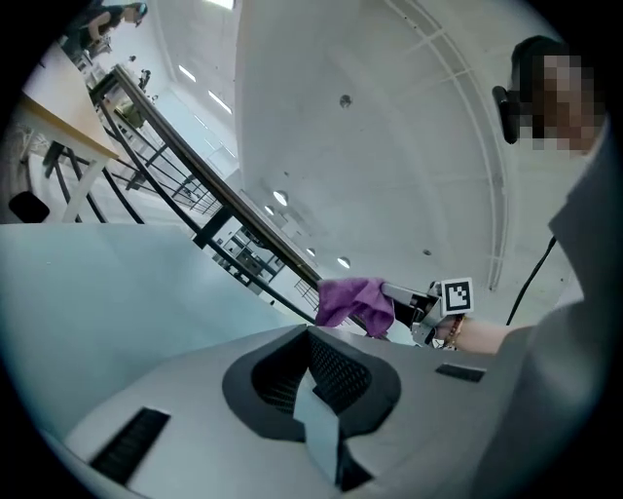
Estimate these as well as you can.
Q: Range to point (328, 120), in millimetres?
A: 2187 mm, roughly.
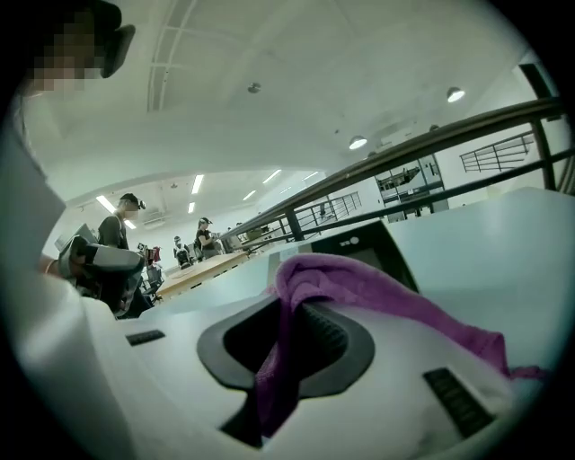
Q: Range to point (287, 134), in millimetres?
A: 3036 mm, roughly.
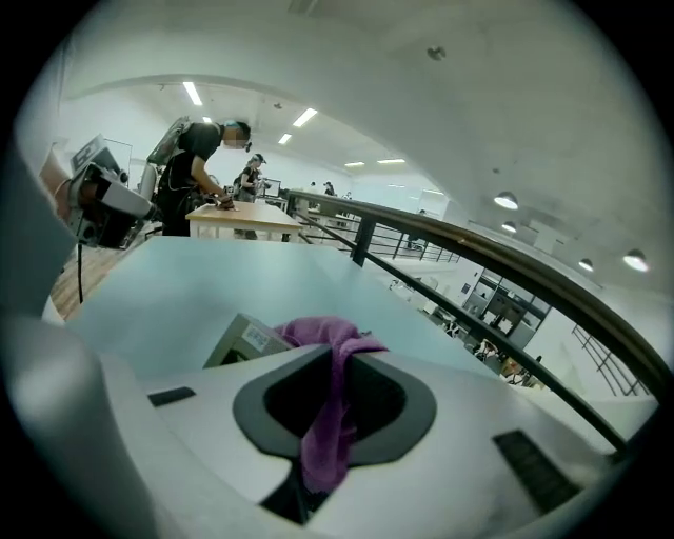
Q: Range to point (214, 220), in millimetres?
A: 884 mm, roughly.
